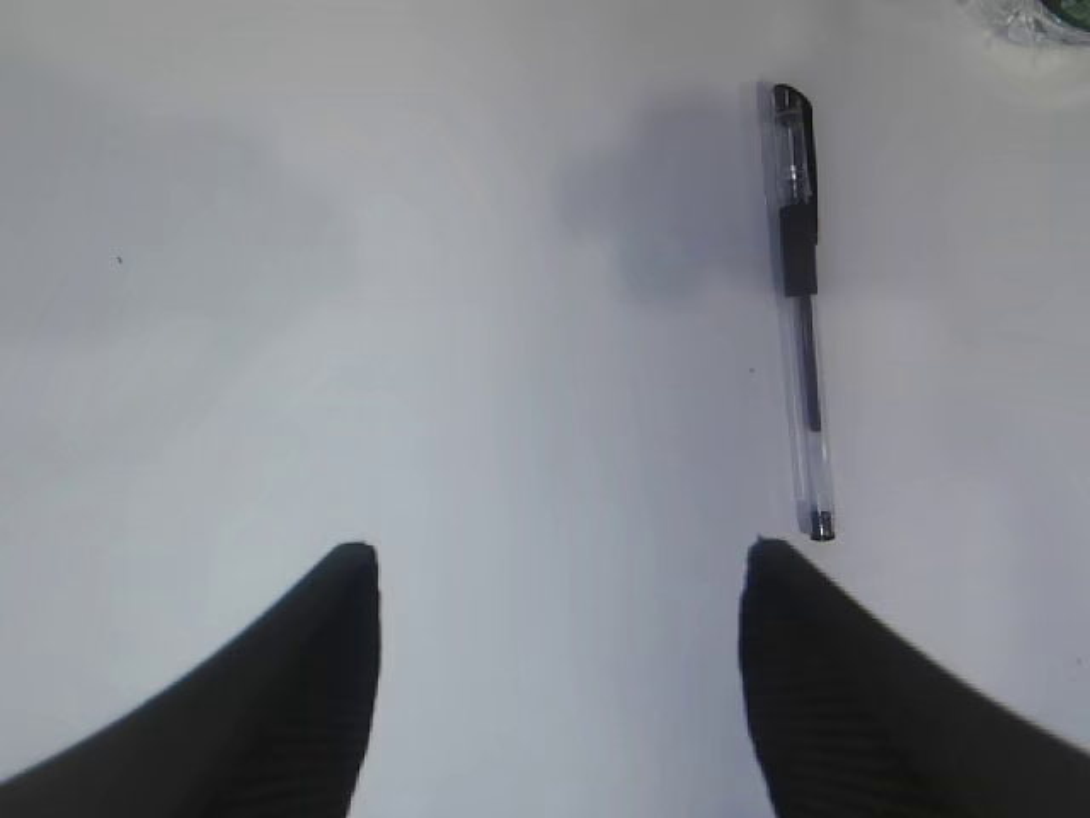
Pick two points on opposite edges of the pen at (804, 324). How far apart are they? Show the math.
Physical size ≈ 15.0 cm
Edge pixels: (791, 86), (816, 541)
Size in the image = sqrt((816 - 791)^2 + (541 - 86)^2) = 456 px
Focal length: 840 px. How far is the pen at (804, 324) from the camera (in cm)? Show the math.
Distance = focal length * physical size / size in the image = 840 * 15.0 / 456 = 27.6 cm
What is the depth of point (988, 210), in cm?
28.5
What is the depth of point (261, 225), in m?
0.270
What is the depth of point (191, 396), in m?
0.273
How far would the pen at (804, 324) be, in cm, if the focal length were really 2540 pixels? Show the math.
Distance = focal length * physical size / size in the image = 2540 * 15.0 / 456 = 83.6 cm
